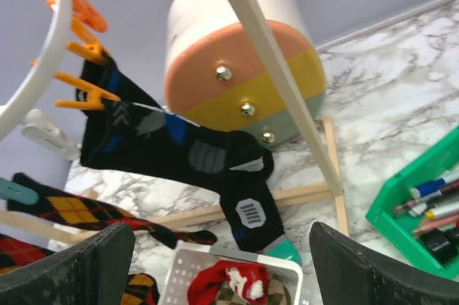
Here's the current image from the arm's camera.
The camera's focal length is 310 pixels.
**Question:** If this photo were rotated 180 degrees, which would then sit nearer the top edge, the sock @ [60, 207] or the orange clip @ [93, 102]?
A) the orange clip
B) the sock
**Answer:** B)

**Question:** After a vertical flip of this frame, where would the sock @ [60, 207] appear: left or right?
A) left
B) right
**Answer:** A)

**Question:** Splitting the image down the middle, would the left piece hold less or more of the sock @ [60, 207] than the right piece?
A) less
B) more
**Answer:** B)

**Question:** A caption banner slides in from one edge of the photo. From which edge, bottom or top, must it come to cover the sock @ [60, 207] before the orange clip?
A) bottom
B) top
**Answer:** A)

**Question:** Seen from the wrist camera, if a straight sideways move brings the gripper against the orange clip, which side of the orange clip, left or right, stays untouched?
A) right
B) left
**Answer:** B)

